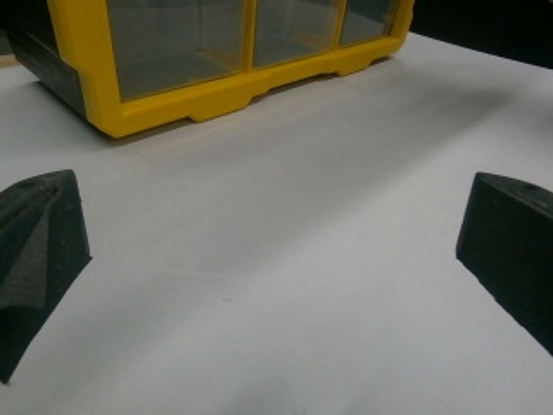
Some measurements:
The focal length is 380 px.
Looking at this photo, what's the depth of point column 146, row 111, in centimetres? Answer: 24.8 cm
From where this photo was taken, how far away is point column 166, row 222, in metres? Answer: 0.200 m
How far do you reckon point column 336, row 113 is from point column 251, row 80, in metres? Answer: 0.081 m
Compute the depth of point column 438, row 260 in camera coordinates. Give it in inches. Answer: 8.0 in
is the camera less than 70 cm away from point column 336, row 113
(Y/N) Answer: Y
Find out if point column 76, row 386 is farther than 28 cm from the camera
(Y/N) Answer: N
